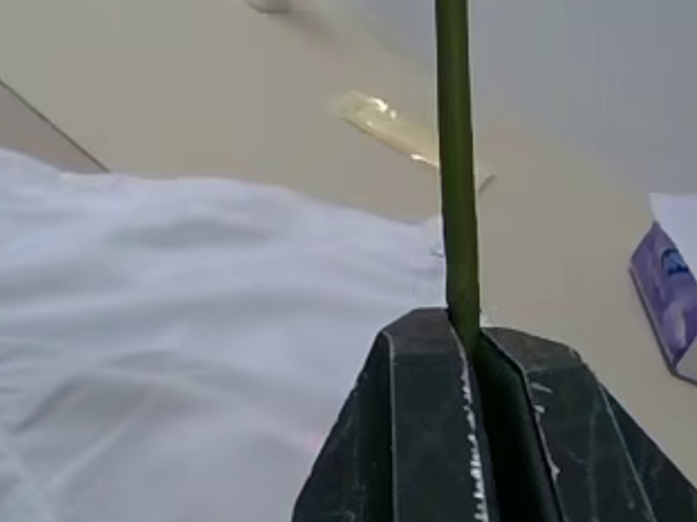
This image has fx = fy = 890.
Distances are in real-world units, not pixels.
Please determine how far apart the spot at (597, 229) and the spot at (256, 299) are. Reply in plain English.
=> The 3D distance between the spot at (597, 229) and the spot at (256, 299) comes to 336 millimeters.
Is it the case that the spot at (518, 153) is closer to the camera than the spot at (534, 234)? Yes or no?
=> no
I want to know how far the spot at (146, 301) is from the camera. Reply in plain English.
=> The depth at the spot at (146, 301) is 358 millimeters.
Identify the one closer to the camera: the spot at (626, 131) or the spot at (256, 218). Reply in plain English.
=> Checking the spot at (626, 131) against the spot at (256, 218), the one with less depth is the spot at (256, 218).
I'd like the distance from the camera to the spot at (256, 299). Reply in plain English.
=> The picture puts the spot at (256, 299) at a depth of 389 millimeters.
Give me the range from the camera to the spot at (597, 229). Reply in plain English.
=> The camera sees the spot at (597, 229) at a depth of 640 millimeters.
How far apart are the spot at (626, 131) and the spot at (534, 234) in real space, point to point? Reply in plain English.
=> Measured in 3D, the distance from the spot at (626, 131) to the spot at (534, 234) is 144 millimeters.
how far apart the spot at (256, 218) and the spot at (146, 301)
Reply in plain English.
=> The direct distance between the spot at (256, 218) and the spot at (146, 301) works out to 107 millimeters.
